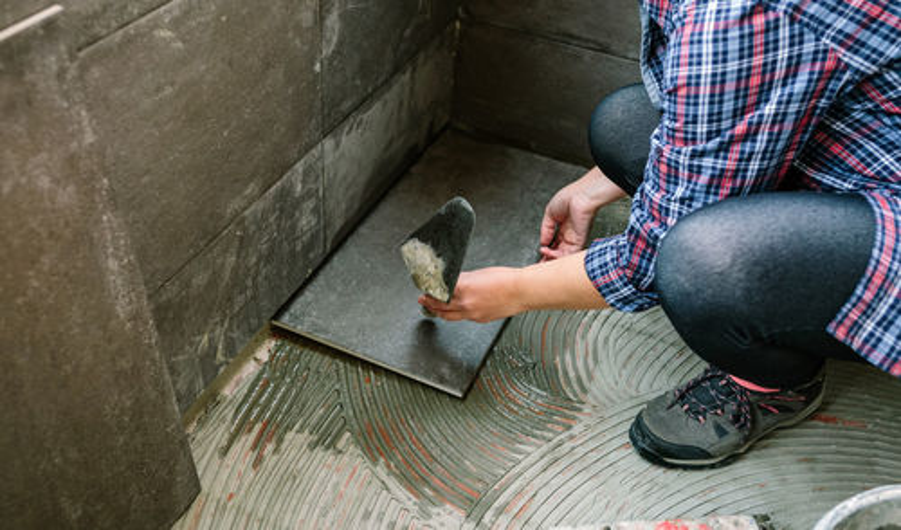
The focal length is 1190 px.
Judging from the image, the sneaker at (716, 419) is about 1 foot long.
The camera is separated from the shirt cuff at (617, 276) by 5 feet.
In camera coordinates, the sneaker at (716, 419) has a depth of 5 feet.
